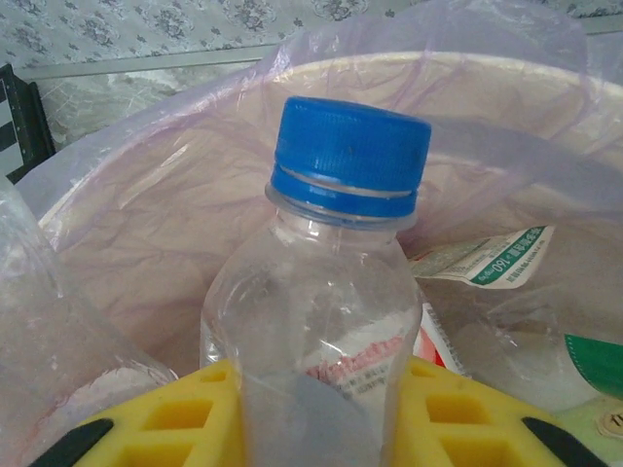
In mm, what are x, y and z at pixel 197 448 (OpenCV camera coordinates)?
(-17, 32, 56)

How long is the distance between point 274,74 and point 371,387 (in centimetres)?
9.5

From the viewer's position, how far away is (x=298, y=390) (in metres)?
0.068

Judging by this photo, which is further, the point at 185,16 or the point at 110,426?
the point at 185,16

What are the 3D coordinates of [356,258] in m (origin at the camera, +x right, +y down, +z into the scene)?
(0.009, 0.005, 0.078)

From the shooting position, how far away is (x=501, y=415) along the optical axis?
63 millimetres

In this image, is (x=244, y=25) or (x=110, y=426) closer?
(x=110, y=426)

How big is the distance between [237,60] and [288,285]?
50.8 centimetres

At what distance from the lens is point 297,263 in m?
0.077

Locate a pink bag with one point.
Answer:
[175, 126]

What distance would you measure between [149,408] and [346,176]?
0.056m

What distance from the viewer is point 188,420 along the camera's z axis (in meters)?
0.071

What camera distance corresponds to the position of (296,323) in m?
0.073

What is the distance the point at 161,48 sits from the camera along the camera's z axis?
54.7cm

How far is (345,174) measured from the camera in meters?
0.072

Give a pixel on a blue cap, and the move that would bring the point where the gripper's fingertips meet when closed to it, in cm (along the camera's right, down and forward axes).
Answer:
(350,156), offset (0.6, -5.0, -2.3)

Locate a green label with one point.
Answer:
(496, 258)

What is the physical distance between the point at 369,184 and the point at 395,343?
0.031 m

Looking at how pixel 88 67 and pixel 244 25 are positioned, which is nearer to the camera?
pixel 244 25

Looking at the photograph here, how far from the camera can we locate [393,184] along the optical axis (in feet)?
0.240
